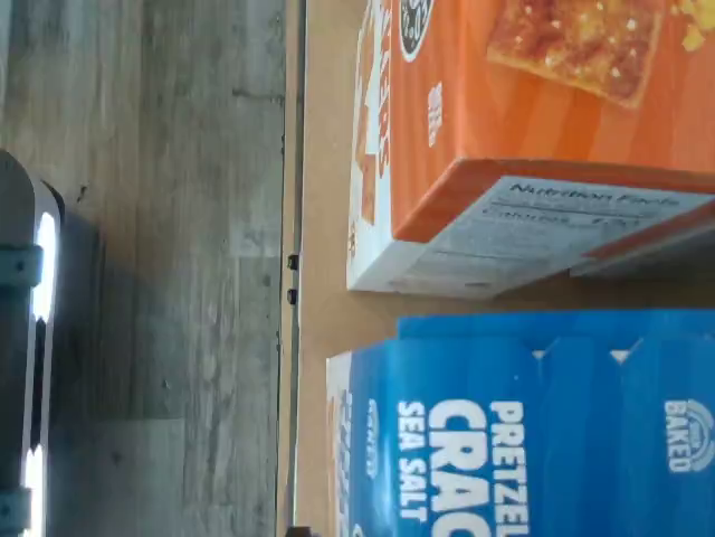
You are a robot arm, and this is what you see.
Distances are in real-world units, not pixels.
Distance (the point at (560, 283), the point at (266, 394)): 0.753 metres.
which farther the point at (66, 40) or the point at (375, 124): The point at (66, 40).
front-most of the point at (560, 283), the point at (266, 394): The point at (560, 283).
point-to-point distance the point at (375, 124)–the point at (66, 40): 0.993 metres.
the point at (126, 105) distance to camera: 1.061 metres.
